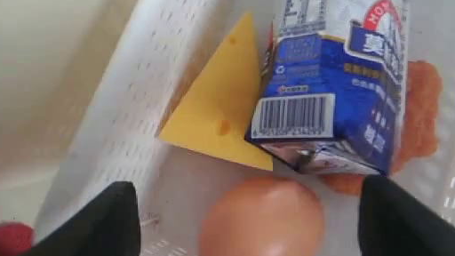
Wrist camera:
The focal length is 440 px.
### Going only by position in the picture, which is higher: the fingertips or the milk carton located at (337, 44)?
the milk carton located at (337, 44)

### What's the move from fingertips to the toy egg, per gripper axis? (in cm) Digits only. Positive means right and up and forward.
(+0.6, -3.8, +3.7)

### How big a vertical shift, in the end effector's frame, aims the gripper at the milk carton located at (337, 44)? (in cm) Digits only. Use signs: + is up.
+3.4

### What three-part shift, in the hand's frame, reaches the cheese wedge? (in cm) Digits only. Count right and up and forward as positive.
(-1.0, +0.4, +7.3)

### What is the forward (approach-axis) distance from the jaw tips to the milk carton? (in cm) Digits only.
5.1

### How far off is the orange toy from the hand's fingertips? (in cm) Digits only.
10.6

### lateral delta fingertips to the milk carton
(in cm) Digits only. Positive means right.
+3.3

